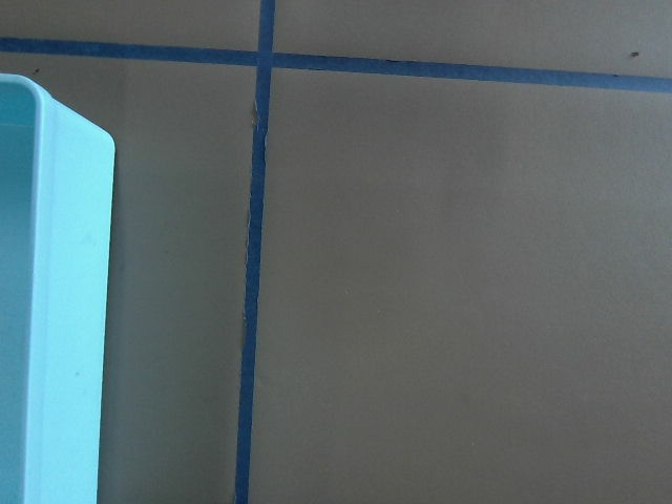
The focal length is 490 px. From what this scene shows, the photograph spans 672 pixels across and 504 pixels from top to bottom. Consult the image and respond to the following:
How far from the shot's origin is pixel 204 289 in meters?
0.352

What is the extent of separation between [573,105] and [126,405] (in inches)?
15.39

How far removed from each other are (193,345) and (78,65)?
21.6 centimetres

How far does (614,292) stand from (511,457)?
0.471 feet

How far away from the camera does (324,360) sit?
356mm

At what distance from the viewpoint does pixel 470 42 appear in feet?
1.132

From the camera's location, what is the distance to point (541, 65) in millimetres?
347

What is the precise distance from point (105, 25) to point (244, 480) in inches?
13.50

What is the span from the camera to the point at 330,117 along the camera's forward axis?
0.347 metres

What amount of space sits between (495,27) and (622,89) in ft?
0.335

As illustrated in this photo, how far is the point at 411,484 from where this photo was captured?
36.1cm

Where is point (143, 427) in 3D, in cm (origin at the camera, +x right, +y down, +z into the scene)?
(-14.3, 13.1, 35.7)

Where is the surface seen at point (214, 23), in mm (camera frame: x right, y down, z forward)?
(-87, -160, 343)

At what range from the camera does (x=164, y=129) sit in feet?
1.134

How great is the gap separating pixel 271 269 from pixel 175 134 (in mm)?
117

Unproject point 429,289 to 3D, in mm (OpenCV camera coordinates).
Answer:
(68, 28, 354)

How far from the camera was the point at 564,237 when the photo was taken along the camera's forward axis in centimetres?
35.3

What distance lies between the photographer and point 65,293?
27.7 cm
